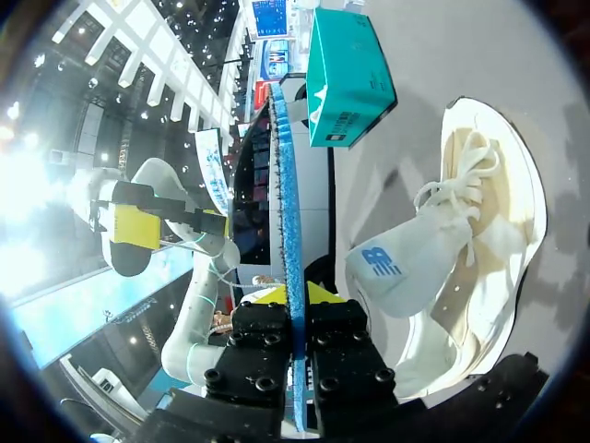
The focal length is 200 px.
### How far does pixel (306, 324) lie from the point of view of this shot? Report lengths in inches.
3.0 inches

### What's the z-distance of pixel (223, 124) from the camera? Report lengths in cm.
650.8 centimetres

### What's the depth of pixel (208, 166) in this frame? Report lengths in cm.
597.4 centimetres

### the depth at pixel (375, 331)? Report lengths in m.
0.412 metres

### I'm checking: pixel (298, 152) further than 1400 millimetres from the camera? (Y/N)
Y

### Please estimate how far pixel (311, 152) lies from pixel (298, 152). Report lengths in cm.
17.5 centimetres

